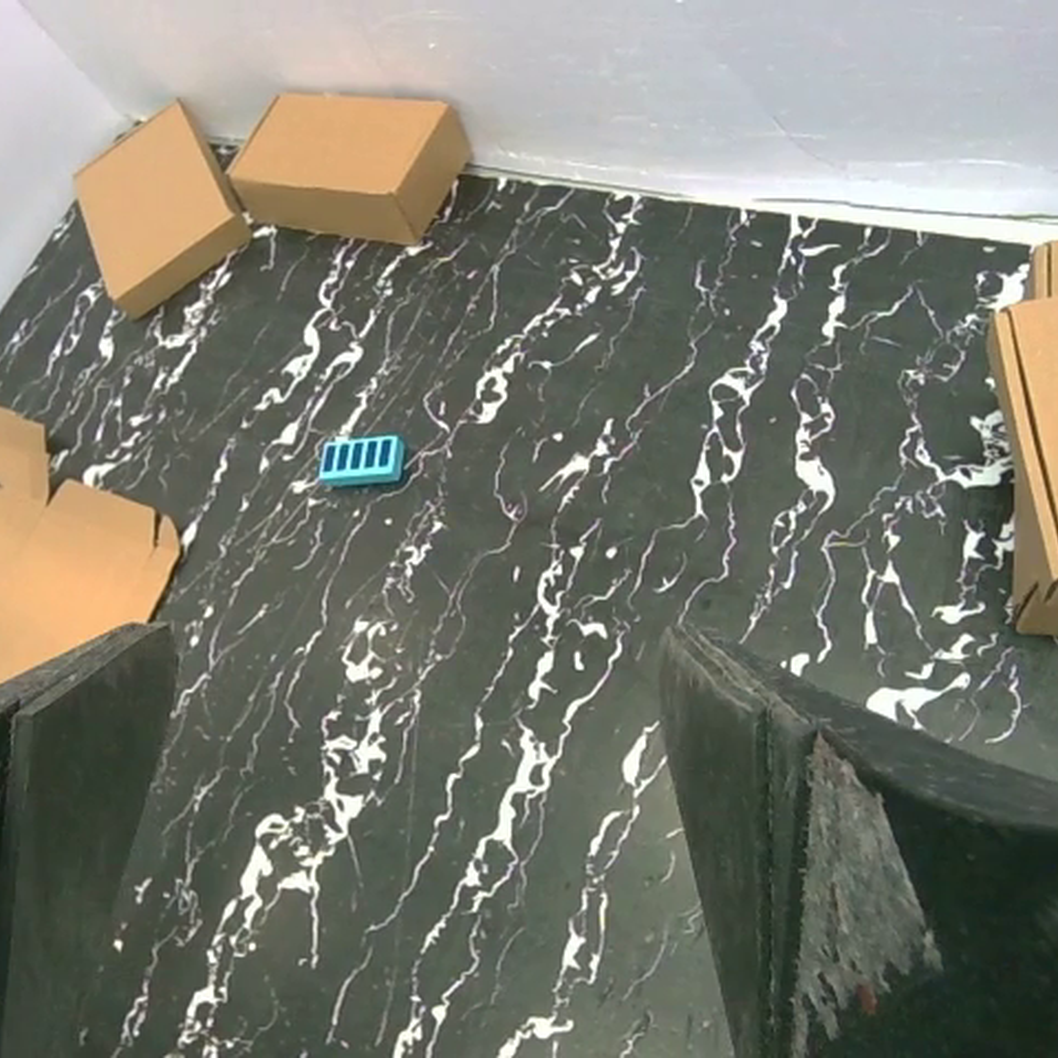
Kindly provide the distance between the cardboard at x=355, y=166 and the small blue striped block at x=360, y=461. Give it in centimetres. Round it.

24 cm

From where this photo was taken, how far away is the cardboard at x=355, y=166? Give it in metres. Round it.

0.66 m

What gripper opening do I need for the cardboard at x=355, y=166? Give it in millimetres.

110 mm

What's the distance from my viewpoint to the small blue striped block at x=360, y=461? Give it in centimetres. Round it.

60 cm

